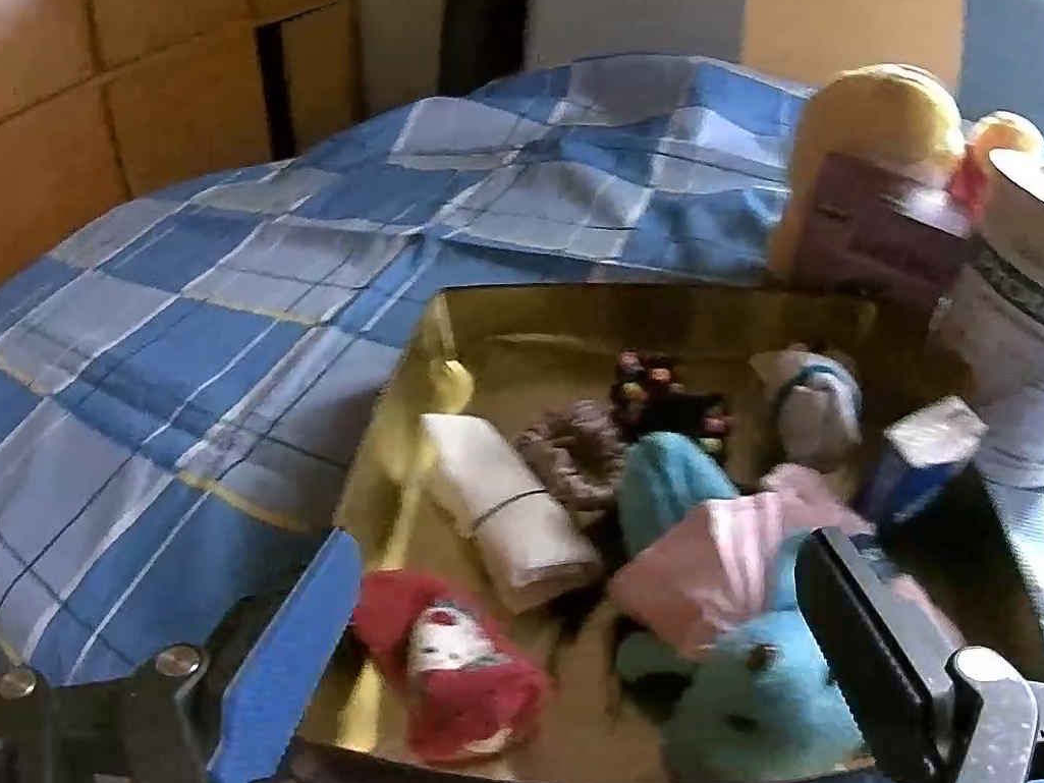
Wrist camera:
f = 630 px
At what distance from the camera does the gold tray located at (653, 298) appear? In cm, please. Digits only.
37.8
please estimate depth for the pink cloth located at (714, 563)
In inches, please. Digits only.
8.4
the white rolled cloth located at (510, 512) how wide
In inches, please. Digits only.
1.6
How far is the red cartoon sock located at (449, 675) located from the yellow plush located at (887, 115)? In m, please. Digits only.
0.366
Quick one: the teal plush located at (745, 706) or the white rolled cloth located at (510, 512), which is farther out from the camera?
white rolled cloth
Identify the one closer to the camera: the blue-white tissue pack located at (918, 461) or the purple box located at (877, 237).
blue-white tissue pack
